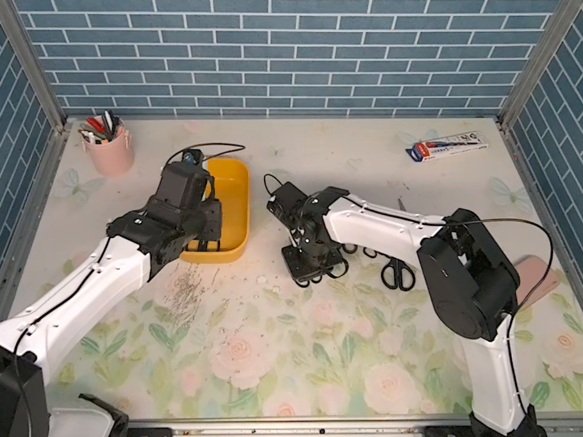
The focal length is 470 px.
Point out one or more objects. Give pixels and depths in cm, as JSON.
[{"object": "blue white toothpaste box", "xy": [453, 144], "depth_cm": 116.8}]
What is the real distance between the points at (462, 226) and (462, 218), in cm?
1.5
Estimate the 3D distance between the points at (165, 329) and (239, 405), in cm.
19.3
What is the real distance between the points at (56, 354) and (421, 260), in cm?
40.1
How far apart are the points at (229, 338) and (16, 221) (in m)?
0.577
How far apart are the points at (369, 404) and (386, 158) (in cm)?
55.9
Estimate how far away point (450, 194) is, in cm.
109.4
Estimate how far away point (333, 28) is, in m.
1.068
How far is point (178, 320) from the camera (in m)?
0.895
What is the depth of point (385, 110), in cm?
126.4
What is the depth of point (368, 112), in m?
1.270
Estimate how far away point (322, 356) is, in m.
0.856
